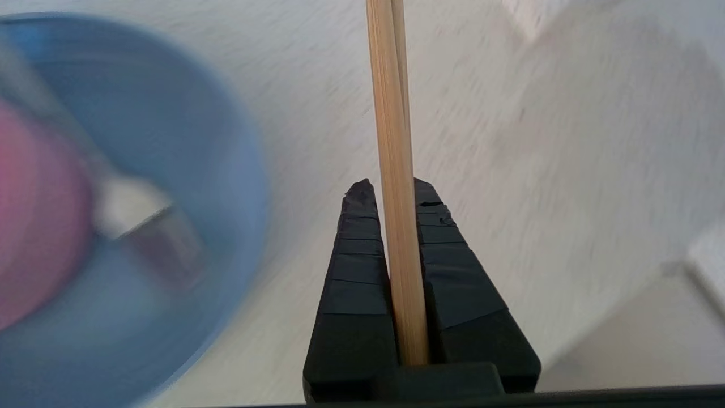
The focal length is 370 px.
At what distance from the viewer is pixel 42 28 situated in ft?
0.609

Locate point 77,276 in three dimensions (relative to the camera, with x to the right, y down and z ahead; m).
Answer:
(-0.141, 0.033, 0.180)

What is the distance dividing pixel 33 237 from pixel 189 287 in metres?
0.076

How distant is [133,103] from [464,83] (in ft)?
0.620

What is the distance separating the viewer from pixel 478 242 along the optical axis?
0.203 m

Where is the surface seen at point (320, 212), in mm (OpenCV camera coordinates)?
(-23, 1, 197)

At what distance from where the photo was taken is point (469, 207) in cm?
20.8

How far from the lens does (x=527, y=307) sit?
0.649 ft

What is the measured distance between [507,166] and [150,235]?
198 mm

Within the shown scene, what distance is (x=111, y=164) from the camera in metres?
0.190

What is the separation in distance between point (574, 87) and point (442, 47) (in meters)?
0.089

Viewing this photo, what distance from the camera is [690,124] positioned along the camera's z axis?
0.240 m

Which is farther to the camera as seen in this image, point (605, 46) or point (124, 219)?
point (605, 46)

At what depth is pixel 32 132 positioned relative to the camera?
0.182 meters

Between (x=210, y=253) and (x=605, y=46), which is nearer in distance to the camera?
(x=210, y=253)

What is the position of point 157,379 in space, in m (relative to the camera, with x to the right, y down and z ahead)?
(-0.095, 0.079, 0.170)

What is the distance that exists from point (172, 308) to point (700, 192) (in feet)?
1.028

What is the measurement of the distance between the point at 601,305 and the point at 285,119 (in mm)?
204

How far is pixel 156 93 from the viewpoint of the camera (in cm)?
19.5

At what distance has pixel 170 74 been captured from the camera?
0.628ft
